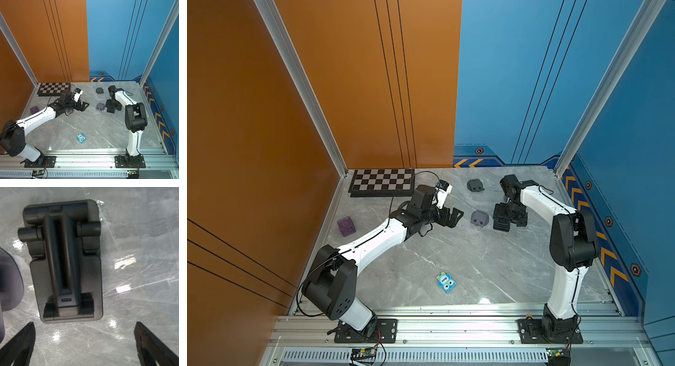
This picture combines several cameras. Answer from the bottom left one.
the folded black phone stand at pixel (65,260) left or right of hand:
left
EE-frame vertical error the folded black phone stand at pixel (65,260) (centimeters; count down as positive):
-4.5
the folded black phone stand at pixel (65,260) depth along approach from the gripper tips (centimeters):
3.0
